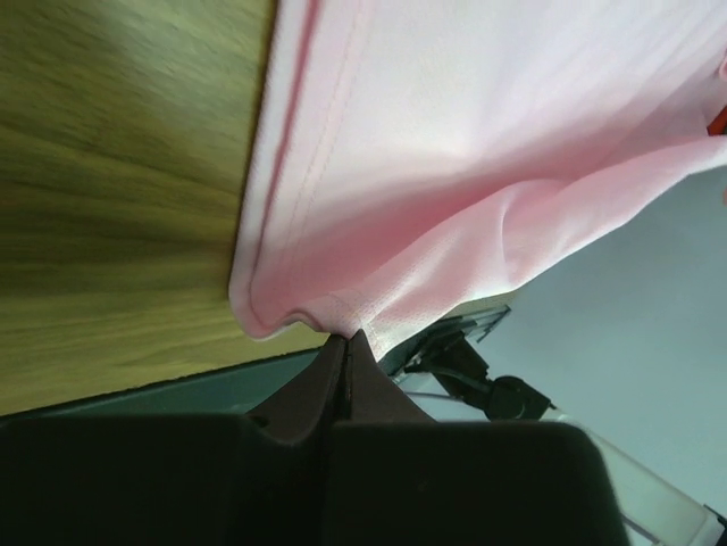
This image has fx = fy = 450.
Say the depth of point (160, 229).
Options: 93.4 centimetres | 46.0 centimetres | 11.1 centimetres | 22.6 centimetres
11.1 centimetres
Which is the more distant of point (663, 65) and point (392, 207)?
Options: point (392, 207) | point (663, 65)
point (663, 65)
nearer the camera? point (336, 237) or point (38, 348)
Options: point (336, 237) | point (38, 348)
point (38, 348)
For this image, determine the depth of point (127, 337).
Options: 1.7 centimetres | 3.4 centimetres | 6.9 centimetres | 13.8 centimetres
13.8 centimetres
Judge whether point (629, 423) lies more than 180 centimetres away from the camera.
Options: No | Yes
No
